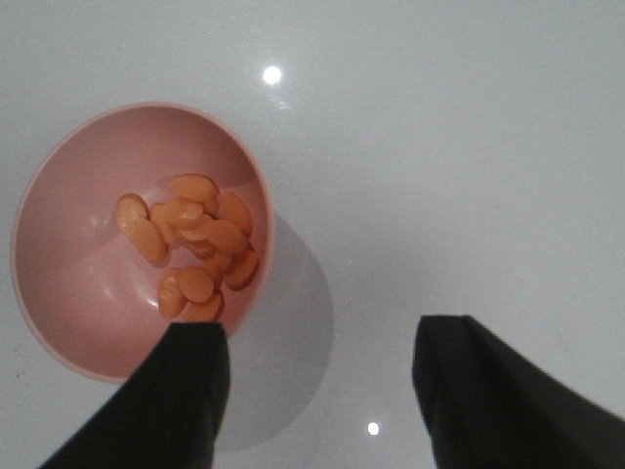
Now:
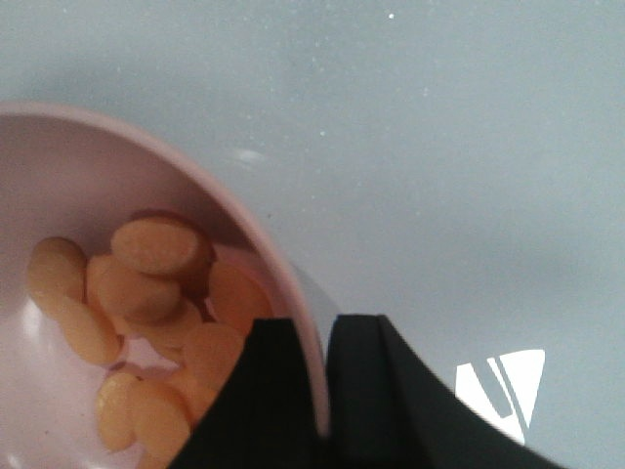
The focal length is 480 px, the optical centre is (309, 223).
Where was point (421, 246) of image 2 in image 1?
[320, 170]
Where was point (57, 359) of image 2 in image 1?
[130, 246]
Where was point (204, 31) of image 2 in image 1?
[207, 85]
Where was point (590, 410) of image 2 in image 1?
[413, 238]
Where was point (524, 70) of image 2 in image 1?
[358, 85]
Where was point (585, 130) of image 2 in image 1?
[389, 106]
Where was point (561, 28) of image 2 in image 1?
[371, 65]
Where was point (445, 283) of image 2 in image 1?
[334, 186]
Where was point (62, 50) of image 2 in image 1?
[136, 101]
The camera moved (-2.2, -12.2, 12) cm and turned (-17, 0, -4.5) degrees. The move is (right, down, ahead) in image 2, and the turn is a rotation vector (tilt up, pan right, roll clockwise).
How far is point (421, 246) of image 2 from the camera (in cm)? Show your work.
Same point in image 1: (320, 170)
Lens distortion: small
With the camera's turn undone = (320, 170) rotated by (17, 0, 4.5) degrees = (331, 18)
Shift in y = 18 - 246 = -228 px
Pixels from centre = 18 - 223 = -205 px
Depth = (focal length * move down - pixels from centre * move ahead) / shift = (480 * (-12.2) - (-205) * 12) / (-228) = (-5856 - (-2460)) / (-228) = -3396 / (-228) = 14.9 cm
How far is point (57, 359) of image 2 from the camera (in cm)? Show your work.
Same point in image 1: (130, 246)
Lens distortion: small
With the camera's turn undone = (130, 246) rotated by (17, 0, 4.5) degrees = (128, 86)
Shift in y = 86 - 359 = -273 px
Pixels from centre = 86 - 223 = -137 px
Depth = (focal length * move down - pixels from centre * move ahead) / shift = (480 * (-12.2) - (-137) * 12) / (-273) = (-5856 - (-1644)) / (-273) = -4212 / (-273) = 15.4 cm
